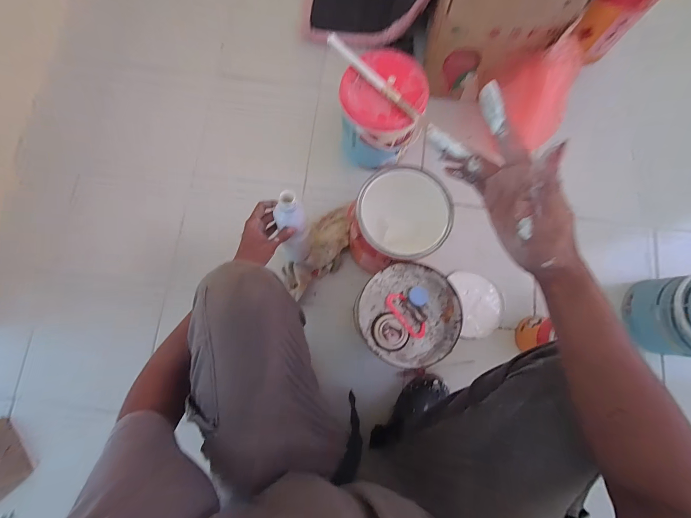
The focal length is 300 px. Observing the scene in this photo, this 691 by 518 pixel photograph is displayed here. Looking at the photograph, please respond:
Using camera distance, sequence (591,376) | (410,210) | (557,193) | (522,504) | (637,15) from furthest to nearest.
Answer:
1. (637,15)
2. (410,210)
3. (522,504)
4. (591,376)
5. (557,193)

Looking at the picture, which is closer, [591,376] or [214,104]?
[591,376]

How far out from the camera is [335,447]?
422mm

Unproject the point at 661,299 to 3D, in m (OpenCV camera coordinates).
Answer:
(0.672, 0.087, 0.632)

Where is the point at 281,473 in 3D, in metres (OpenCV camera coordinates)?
(-0.080, 0.269, 0.372)

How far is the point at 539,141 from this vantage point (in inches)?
27.46

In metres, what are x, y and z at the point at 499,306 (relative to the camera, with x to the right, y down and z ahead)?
(0.370, 0.114, 0.716)

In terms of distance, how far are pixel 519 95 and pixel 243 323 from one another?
2.493 ft

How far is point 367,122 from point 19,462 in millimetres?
1035

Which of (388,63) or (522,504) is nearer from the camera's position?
(522,504)

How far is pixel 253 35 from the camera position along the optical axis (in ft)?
2.88

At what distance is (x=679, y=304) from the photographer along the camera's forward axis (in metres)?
0.59

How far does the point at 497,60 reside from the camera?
0.68 meters

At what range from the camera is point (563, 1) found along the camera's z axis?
0.56 meters

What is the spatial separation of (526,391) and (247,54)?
3.478 ft

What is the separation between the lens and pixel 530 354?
0.41 metres

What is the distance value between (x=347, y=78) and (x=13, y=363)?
1.24 m

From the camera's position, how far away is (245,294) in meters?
0.34

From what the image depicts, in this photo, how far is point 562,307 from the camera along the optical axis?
297 millimetres

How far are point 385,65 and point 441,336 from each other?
56.1 centimetres

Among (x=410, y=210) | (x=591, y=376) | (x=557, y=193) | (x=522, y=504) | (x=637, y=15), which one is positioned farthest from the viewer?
(x=637, y=15)

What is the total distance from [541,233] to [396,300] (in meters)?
0.28

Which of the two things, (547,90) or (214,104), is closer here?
(547,90)
